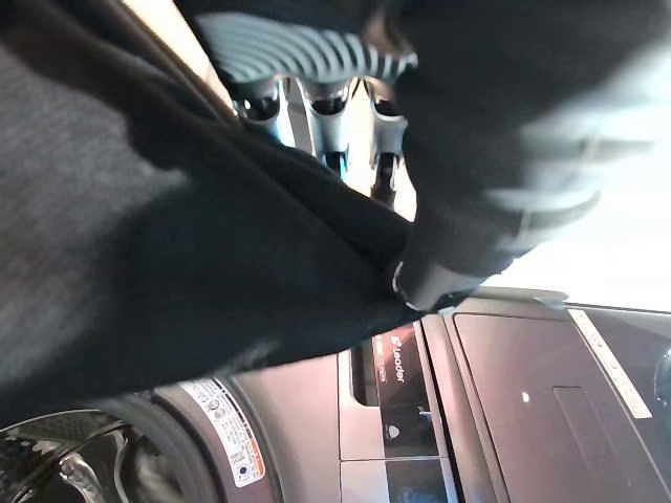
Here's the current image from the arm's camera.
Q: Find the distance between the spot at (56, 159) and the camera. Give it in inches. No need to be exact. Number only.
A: 3
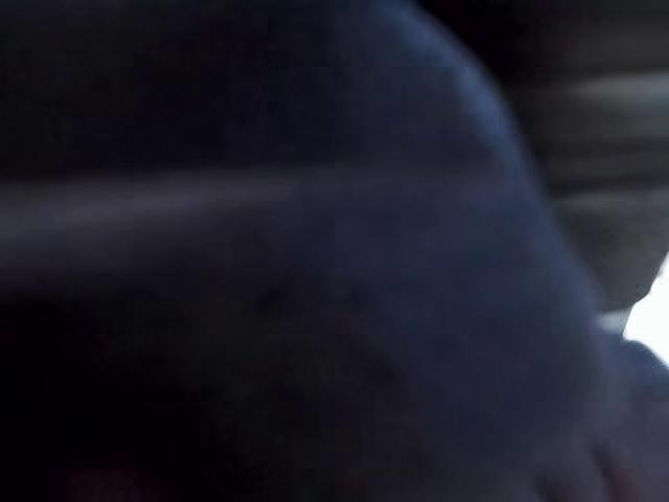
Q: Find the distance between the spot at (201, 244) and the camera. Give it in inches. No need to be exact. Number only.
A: 2
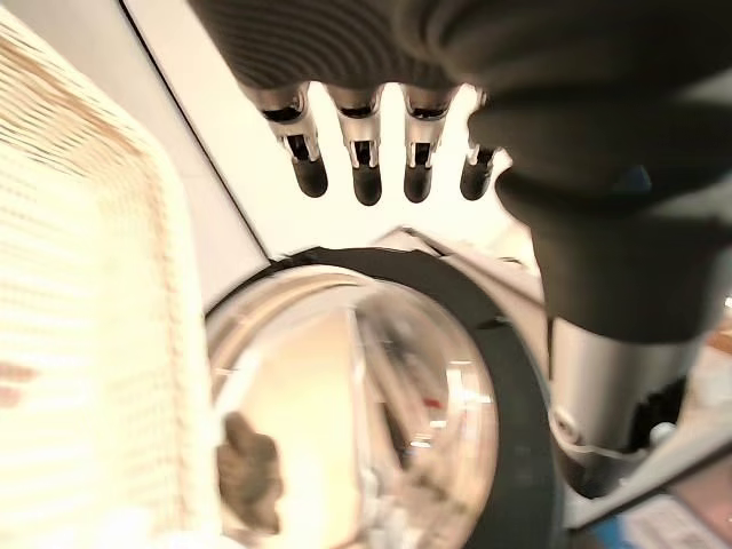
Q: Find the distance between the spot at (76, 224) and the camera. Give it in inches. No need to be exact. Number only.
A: 10
